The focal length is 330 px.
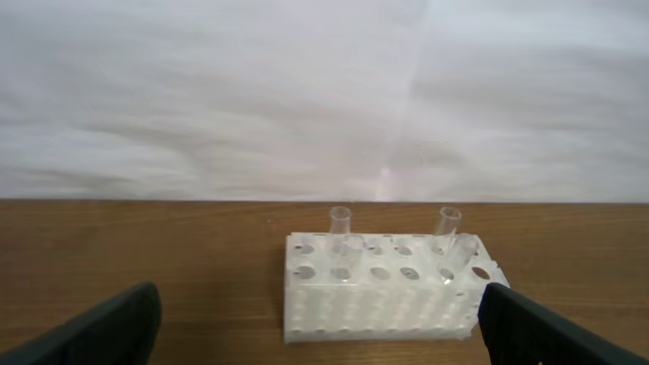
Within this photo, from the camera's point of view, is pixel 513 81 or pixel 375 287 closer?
pixel 375 287

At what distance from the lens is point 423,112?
0.39 m

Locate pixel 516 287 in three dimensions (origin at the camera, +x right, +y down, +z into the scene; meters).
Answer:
(0.228, 0.119, 0.372)

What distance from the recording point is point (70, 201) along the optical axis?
426mm

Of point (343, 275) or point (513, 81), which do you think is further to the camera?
point (513, 81)

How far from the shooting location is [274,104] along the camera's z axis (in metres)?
0.37

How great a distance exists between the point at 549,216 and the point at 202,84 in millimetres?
498

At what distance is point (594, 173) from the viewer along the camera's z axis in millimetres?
467

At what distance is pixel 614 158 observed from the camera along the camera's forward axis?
45.2 centimetres

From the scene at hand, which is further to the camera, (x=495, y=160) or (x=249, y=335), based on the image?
(x=495, y=160)

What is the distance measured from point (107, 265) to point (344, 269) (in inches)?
10.43

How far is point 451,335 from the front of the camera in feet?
1.05

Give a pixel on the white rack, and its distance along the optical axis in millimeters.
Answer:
[385,298], 282 millimeters

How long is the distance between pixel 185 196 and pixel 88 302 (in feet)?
0.54

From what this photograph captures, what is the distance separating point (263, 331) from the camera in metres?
0.31

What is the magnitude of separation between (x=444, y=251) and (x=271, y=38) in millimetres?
258

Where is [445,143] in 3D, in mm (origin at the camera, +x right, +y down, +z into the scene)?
(163, -51, 416)

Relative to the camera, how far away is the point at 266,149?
0.40 meters
